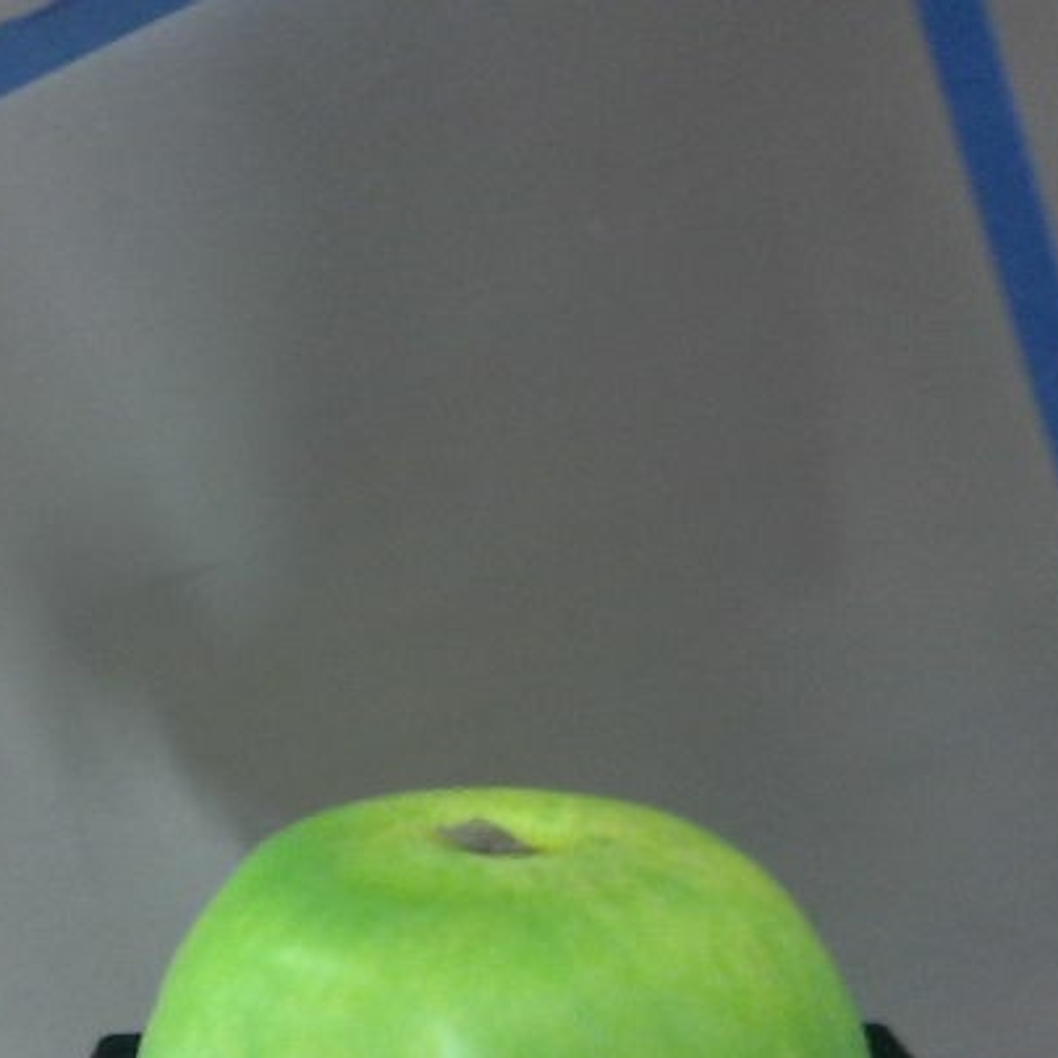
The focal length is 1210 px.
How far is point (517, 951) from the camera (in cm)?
13.2
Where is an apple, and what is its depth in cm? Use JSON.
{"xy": [475, 1022], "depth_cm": 12.6}
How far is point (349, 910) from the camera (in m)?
0.141
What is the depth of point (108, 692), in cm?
21.1
